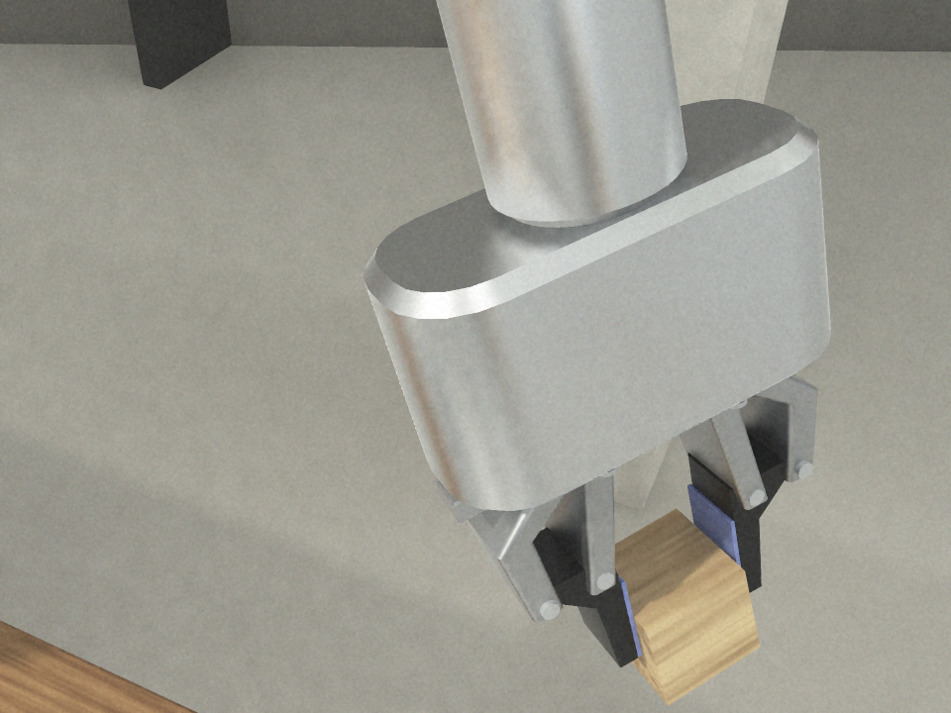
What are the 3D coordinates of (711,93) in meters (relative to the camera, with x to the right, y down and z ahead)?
(0.259, -0.288, 1.107)

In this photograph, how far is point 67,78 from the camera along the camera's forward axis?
2.568 m

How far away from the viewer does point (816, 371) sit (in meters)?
1.813

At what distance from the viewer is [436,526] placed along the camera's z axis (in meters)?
1.508

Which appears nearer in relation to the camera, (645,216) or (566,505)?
(645,216)

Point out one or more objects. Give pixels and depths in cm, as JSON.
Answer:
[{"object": "cube", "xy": [685, 605], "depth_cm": 25.1}]

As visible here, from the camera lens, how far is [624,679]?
52.17 inches

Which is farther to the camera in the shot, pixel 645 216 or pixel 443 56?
pixel 443 56

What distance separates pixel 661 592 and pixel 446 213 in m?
0.114

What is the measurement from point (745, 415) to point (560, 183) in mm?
106

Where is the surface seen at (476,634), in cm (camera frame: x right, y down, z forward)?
(0.2, 37.6, 136.9)

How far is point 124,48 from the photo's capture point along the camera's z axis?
2.718 meters

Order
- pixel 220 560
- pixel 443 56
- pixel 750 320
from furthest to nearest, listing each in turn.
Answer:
pixel 443 56
pixel 220 560
pixel 750 320

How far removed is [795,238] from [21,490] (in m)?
1.539

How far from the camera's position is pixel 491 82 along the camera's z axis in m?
0.179

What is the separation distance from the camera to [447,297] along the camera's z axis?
0.183 metres

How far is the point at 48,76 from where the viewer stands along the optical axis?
2572mm

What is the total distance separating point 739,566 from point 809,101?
2614mm
